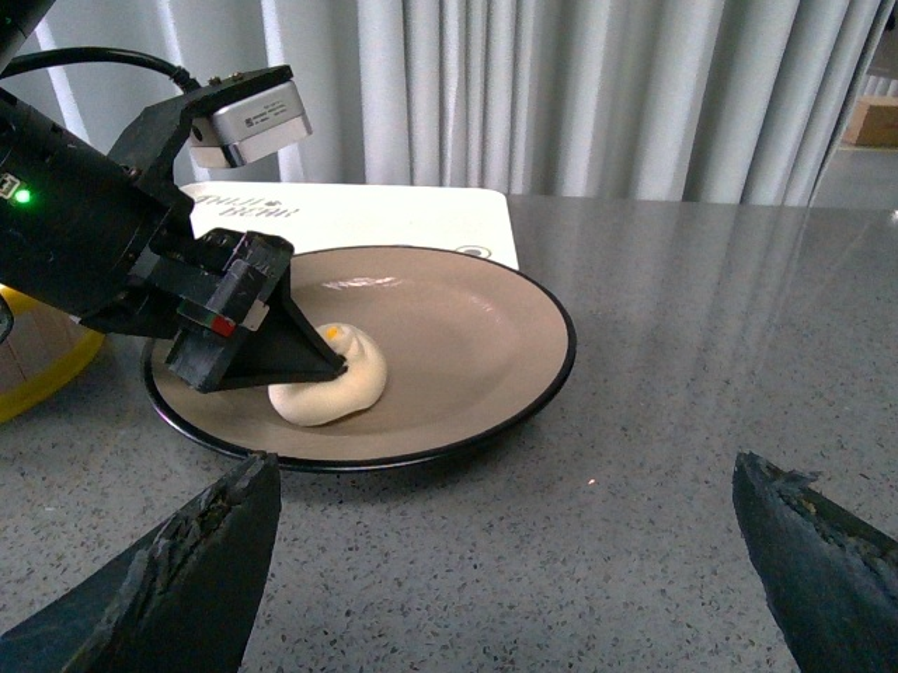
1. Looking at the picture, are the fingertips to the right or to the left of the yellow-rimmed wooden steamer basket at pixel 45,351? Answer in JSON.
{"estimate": "right"}
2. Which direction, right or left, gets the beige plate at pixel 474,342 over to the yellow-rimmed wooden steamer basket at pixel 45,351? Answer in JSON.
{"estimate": "left"}
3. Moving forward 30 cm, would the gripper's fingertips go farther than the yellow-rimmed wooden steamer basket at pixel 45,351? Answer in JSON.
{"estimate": true}
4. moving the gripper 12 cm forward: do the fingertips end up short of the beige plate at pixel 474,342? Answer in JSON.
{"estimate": true}
